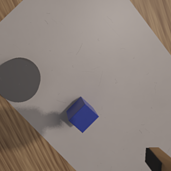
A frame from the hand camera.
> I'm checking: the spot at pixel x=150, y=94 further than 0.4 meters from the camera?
No.
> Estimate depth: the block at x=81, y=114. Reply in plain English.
The camera is separated from the block at x=81, y=114 by 0.275 meters.
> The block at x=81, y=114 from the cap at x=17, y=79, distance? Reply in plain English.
The estimated distance from the cap at x=17, y=79 to the block at x=81, y=114 is 0.098 meters.
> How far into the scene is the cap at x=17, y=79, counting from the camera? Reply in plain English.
Looking through the camera, the cap at x=17, y=79 is about 0.263 meters away.
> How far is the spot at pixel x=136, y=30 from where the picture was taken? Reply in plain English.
Measured from the camera, the spot at pixel x=136, y=30 is 0.306 meters away.
